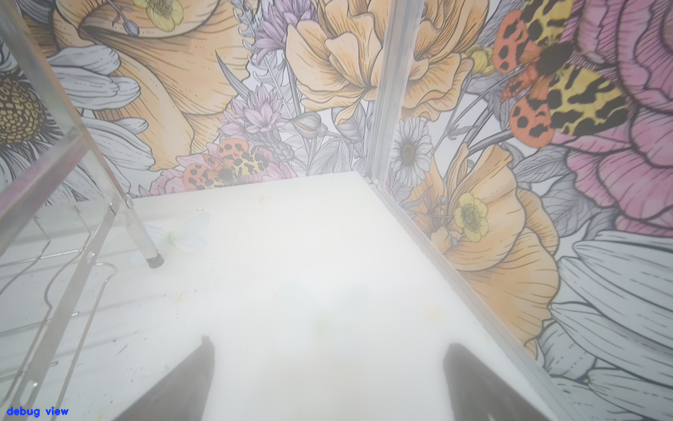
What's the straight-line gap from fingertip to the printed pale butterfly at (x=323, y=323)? 16.1 cm.
